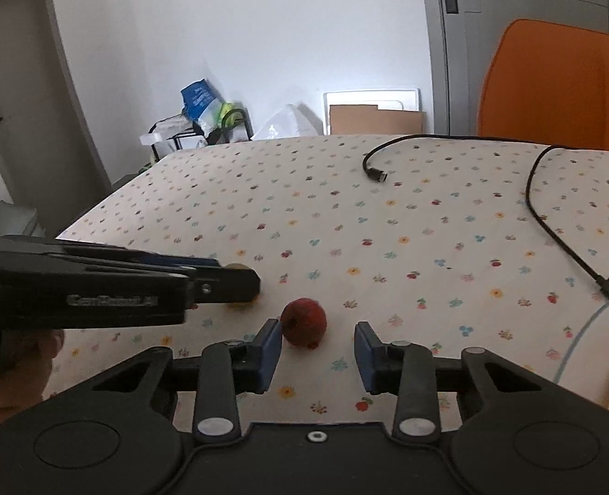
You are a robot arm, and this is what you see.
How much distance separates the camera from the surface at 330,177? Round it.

About 32 centimeters.

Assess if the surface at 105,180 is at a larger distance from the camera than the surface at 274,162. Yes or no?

Yes.

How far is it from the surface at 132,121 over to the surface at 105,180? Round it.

About 56 centimeters.

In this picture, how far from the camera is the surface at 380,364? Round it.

About 9 centimeters.

